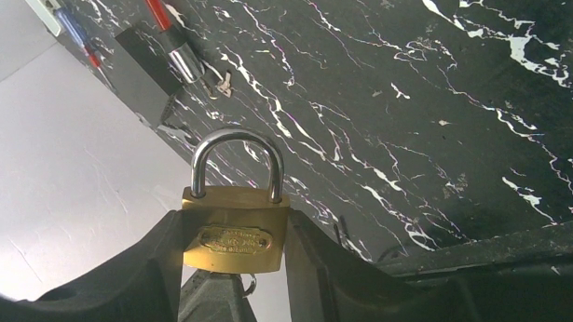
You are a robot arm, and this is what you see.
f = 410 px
1. Do you know how wide the brass padlock is? No need to be exact.
4cm
2. For this image, determine the depth of the silver shackle. No need to be exact.
13cm
3. Range to the brass padlock? No need to be exact.
14cm
